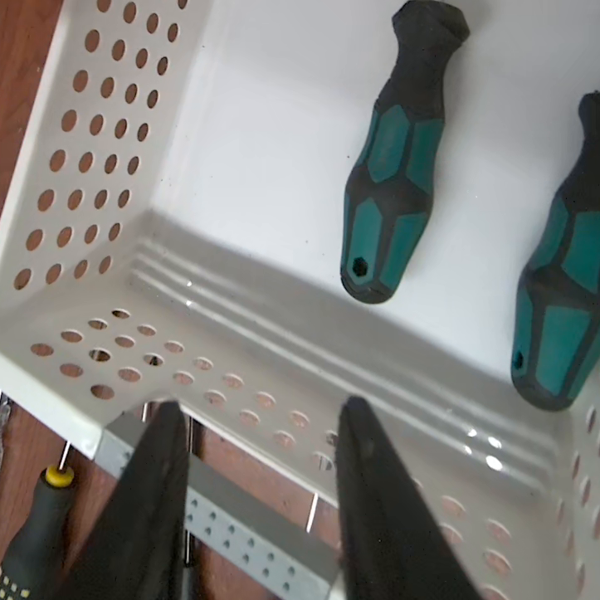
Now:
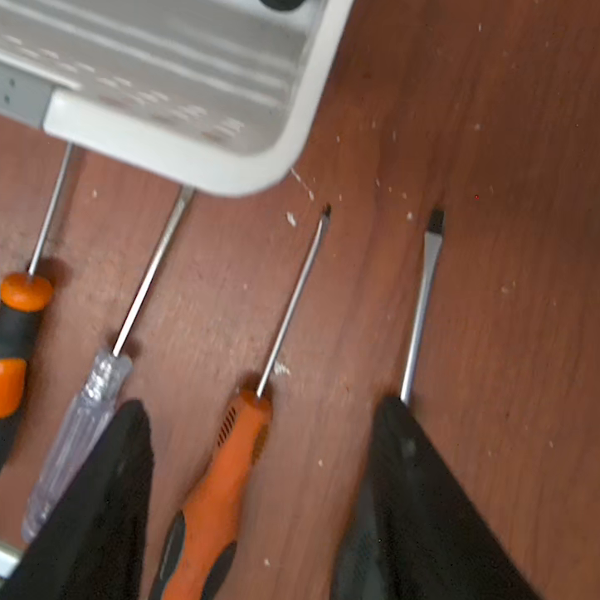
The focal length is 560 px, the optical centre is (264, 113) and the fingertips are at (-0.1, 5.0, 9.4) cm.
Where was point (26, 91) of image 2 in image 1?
[304, 579]
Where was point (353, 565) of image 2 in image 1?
out of view
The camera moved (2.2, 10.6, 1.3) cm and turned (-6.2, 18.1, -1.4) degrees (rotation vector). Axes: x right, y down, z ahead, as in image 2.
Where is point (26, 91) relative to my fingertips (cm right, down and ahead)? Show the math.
Same point in image 1: (304, 579)
Lens distortion: small, but non-square pixels can throw off triangulation
Depth by eye ~ 14.4 cm
Right of the camera = (x - centre x) * depth / focal length = (26 - 264) * 14.4 / 560 = -6.1 cm
Down from the camera = (y - centre y) * depth / focal length = (91 - 113) * 14.4 / 560 = -0.6 cm
From the fingertips = (right, down, depth) - fingertips = (-6.1, -0.6, 14.4) - (-0.1, 5.0, 9.4) = (-6.0, -5.6, 5.0) cm
Between the fingers? no
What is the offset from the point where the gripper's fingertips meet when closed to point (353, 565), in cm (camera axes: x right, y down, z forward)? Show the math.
Same point in image 1: out of view, so can't triangulate
Depth by eye ~ 20.8 cm
Right of the camera ~ 3.3 cm
Down from the camera ~ 15.8 cm
From the fingertips = (right, down, depth) - fingertips = (3.3, 15.8, 20.8) - (-0.1, 5.0, 9.4) = (3.4, 10.8, 11.4) cm
Between the fingers? no
